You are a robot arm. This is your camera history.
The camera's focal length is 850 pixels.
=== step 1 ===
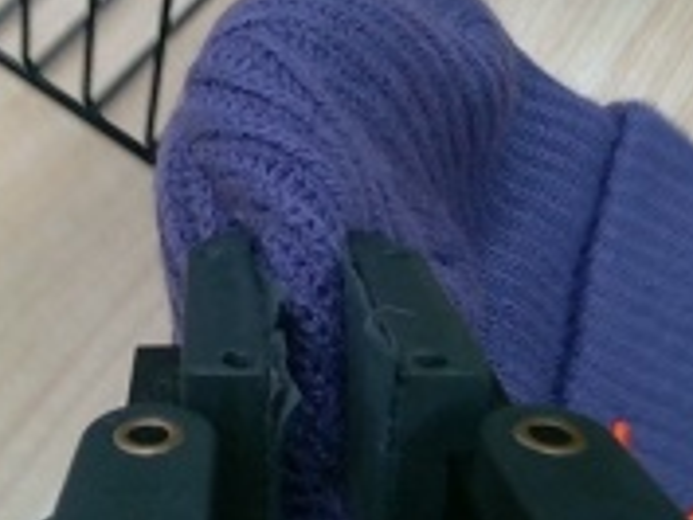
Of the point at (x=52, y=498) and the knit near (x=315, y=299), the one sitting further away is the point at (x=52, y=498).
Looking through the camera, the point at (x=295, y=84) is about 0.138m away.
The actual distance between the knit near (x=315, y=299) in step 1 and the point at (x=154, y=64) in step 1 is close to 0.225m.
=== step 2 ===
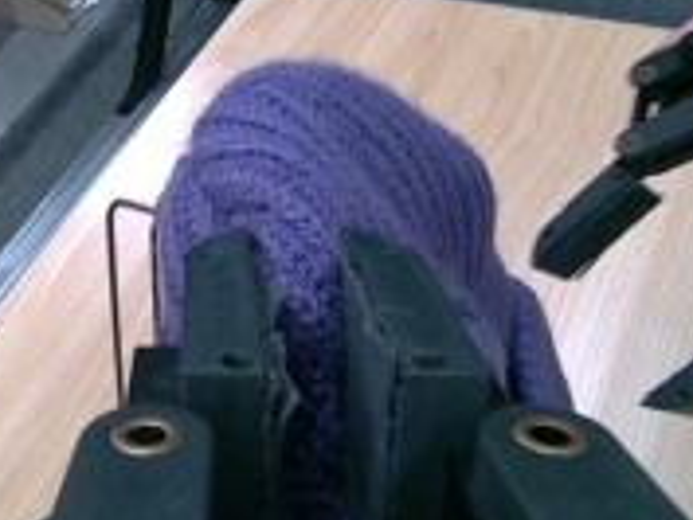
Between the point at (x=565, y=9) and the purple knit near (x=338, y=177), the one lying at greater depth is the point at (x=565, y=9).
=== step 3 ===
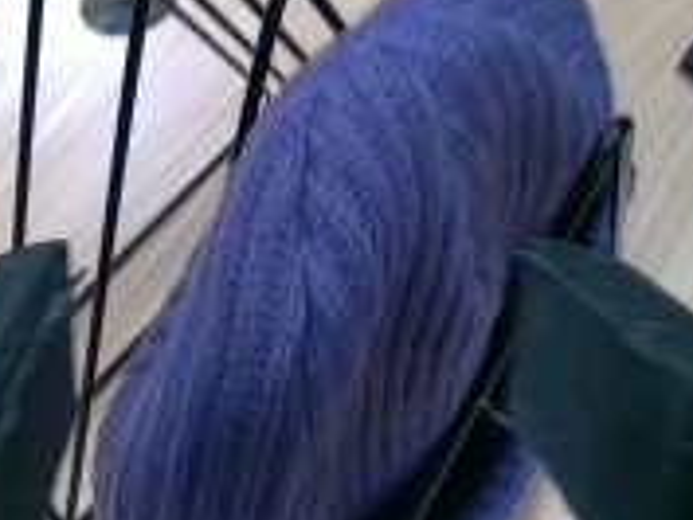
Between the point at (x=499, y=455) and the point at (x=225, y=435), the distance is 0.126m.
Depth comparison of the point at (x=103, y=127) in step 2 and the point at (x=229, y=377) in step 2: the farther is the point at (x=103, y=127) in step 2.
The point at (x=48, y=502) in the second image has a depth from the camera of 0.484m.
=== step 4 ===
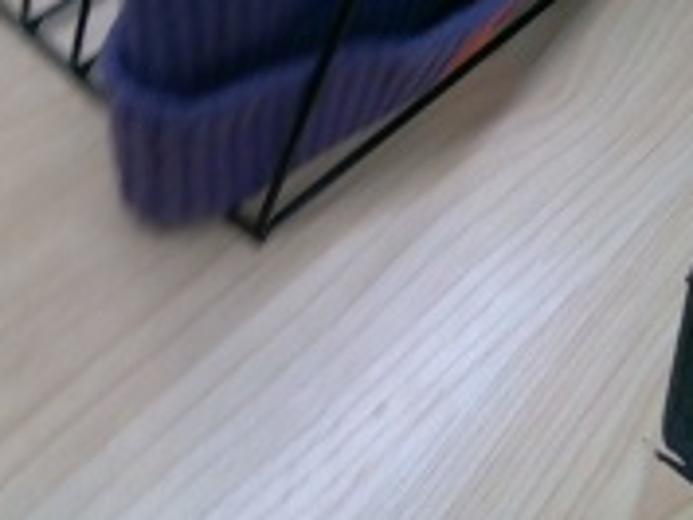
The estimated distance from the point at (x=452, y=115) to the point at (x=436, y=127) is 0.007m.
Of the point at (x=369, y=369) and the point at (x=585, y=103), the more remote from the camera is the point at (x=585, y=103).
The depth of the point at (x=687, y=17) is 0.315m.
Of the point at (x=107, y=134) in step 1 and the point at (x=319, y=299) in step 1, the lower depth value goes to the point at (x=319, y=299) in step 1.
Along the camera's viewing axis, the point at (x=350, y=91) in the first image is 0.144m out.
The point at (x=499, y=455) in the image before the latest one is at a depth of 0.245m.
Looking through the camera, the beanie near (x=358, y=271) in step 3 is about 0.137m away.
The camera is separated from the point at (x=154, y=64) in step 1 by 0.306m.
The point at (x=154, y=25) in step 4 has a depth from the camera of 0.197m.
